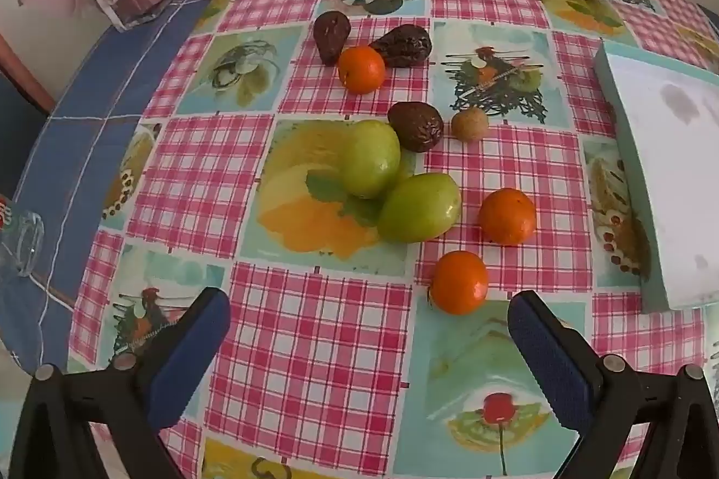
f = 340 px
(1) In pixel coordinates where y counts downward from the top row, which of the orange at <507, 215> or the small brown fruit at <470, 122> has the smaller y value?
Solution: the small brown fruit
(2) Suppose another picture is butted against this photo's left edge. Is the orange at <507, 215> nearer that shared border than the opposite edge?
Solution: no
(3) Tapping the orange at <507, 215> on its right edge sends it which way, toward the centre or away from the centre of the image?
Solution: toward the centre
